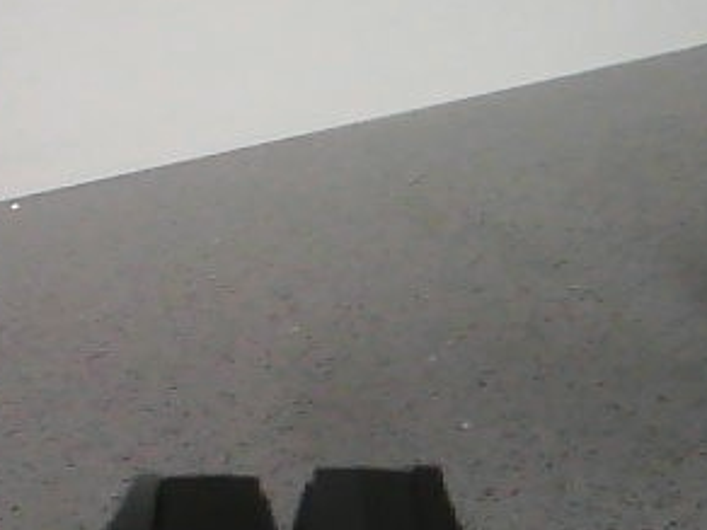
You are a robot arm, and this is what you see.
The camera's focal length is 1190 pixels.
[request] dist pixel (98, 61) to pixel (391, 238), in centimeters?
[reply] 25.4 cm
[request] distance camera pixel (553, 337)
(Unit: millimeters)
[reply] 413 mm
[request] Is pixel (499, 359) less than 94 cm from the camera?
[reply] yes
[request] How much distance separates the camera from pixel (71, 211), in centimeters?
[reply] 65.6 cm
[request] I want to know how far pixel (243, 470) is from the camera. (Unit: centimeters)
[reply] 36.1 cm
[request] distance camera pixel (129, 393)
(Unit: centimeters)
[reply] 43.1 cm
